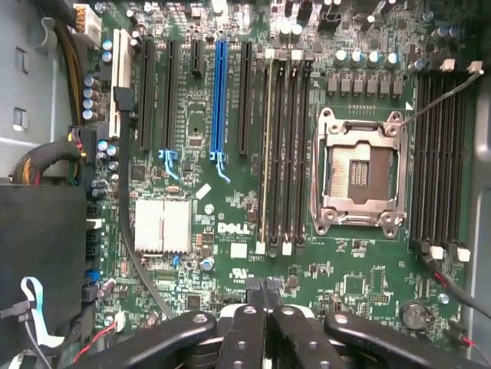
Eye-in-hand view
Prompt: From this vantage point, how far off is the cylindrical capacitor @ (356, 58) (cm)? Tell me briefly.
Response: About 23.8 cm from the camera.

